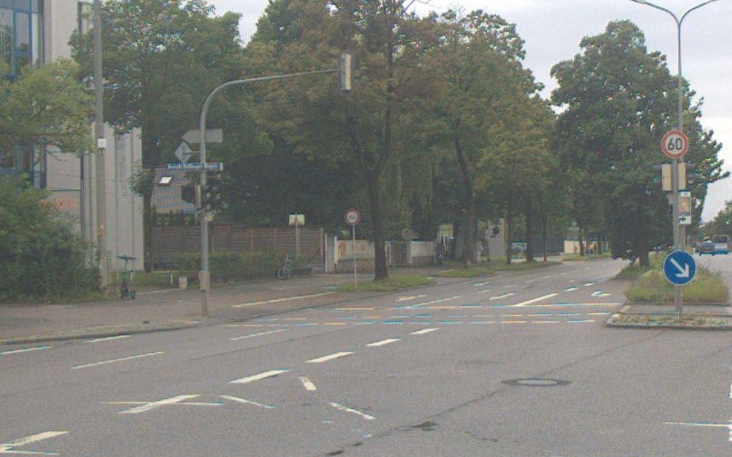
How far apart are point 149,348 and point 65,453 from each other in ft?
42.6

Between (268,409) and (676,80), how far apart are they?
168 feet

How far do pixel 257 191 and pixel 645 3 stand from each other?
26.2 m

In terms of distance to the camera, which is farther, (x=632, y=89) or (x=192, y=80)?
(x=632, y=89)

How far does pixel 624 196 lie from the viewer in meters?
58.4

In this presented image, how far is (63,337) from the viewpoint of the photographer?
90.1ft

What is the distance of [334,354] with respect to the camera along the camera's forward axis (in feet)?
65.6

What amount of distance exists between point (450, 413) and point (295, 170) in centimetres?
5761

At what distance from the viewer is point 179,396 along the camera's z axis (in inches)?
582

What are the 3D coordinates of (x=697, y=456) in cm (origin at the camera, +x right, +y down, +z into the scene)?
(239, 157, 967)

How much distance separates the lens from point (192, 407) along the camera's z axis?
13729 mm

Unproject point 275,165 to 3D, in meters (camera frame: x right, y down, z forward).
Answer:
(-4.58, -3.07, 69.40)

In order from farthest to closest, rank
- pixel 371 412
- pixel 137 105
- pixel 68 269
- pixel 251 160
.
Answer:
pixel 251 160 → pixel 137 105 → pixel 68 269 → pixel 371 412

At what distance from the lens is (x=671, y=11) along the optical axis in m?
50.5

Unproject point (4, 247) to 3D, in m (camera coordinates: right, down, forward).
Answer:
(-10.62, 0.53, 40.58)

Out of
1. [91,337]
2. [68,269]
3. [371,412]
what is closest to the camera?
[371,412]

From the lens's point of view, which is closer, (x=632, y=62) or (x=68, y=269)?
(x=68, y=269)

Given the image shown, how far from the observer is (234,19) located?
192 ft

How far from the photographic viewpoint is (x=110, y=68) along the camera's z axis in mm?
49970

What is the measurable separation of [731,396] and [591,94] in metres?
49.1

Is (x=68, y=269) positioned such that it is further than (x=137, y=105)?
No

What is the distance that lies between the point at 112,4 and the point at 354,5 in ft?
29.6

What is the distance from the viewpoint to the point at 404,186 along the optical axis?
77300 mm
